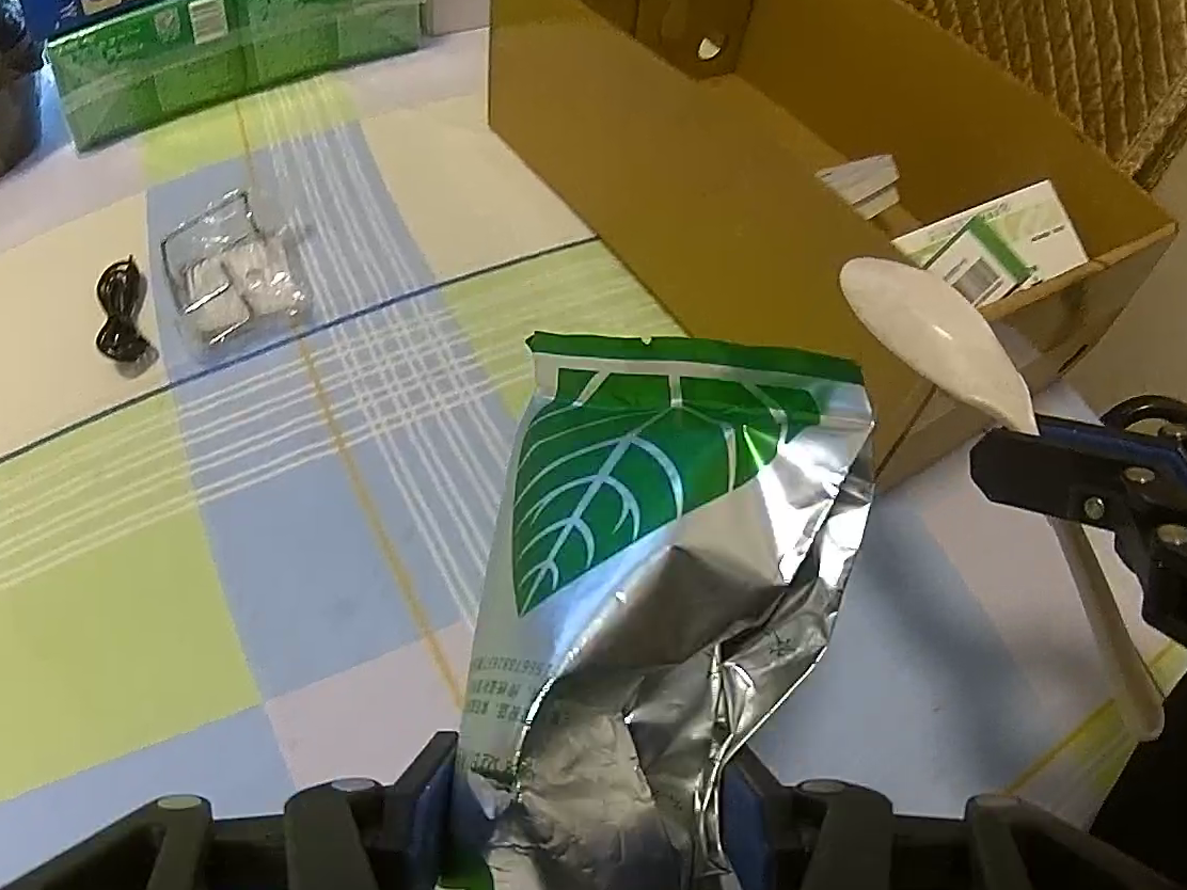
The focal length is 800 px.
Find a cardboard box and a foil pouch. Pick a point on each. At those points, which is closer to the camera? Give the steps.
Cardboard box: at (681, 81), depth ≈ 28.3 cm
Foil pouch: at (687, 487), depth ≈ 13.1 cm
Comparison: 13.1 < 28.3
Closer: foil pouch
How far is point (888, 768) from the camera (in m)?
0.296
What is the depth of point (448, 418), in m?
0.350
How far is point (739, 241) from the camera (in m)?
0.313
